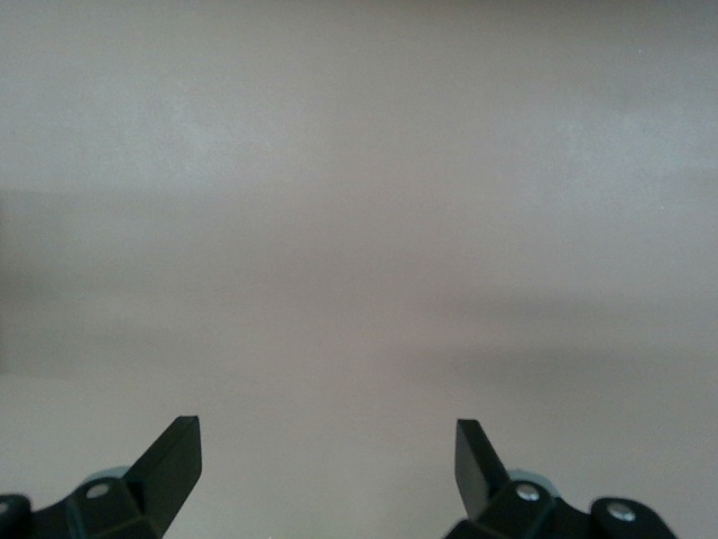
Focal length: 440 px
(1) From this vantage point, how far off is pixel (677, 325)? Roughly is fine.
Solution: 577 mm
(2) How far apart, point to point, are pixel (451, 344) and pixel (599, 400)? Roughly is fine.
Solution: 223 mm
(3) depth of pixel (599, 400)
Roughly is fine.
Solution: 595 mm
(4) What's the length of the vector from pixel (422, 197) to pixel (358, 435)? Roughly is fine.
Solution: 337 mm
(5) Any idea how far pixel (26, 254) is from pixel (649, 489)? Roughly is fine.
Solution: 916 mm
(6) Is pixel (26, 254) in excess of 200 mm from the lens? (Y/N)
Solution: Y
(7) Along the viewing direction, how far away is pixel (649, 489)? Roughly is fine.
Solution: 615 mm
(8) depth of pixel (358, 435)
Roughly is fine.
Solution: 604 mm
